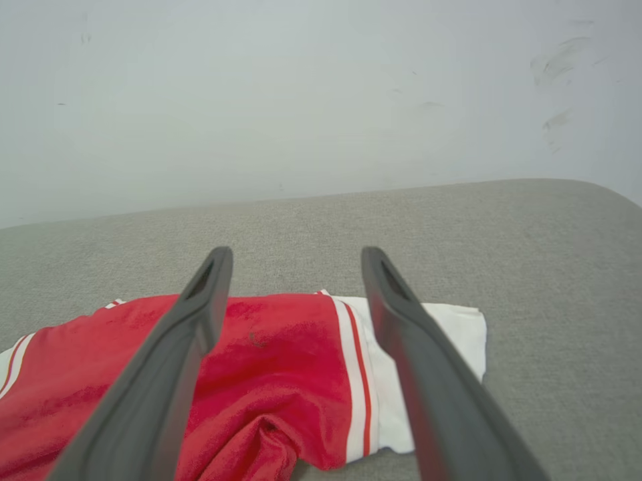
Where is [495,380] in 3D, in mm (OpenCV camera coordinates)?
(117, 94, 226)

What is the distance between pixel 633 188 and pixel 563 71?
0.915 ft

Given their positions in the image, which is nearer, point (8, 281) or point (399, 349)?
point (399, 349)

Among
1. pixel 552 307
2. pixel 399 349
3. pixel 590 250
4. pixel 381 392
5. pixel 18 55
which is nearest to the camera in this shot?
pixel 399 349

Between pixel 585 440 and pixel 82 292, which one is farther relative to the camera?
pixel 82 292

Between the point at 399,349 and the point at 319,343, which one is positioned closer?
the point at 399,349

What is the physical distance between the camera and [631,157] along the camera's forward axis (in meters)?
0.584

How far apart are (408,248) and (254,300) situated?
17.5 cm

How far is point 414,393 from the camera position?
0.232 feet

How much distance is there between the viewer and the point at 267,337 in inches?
8.48

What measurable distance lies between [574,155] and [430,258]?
454 millimetres

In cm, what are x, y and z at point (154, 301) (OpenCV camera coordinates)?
(-13.7, 5.0, 25.8)

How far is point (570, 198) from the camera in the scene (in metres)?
0.408

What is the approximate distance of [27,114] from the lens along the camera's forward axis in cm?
55.4

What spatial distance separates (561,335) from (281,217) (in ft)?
0.991

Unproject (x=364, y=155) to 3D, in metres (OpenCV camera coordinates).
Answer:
(0.078, -0.153, 0.595)

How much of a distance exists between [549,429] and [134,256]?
412 millimetres

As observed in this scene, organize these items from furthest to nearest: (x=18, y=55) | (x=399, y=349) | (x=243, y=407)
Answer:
(x=18, y=55)
(x=243, y=407)
(x=399, y=349)

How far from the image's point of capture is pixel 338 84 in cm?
52.7

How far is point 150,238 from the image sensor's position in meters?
0.409

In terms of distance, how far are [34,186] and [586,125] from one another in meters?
1.066

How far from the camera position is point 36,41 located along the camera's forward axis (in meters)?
0.485

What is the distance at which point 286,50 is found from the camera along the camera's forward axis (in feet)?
1.638
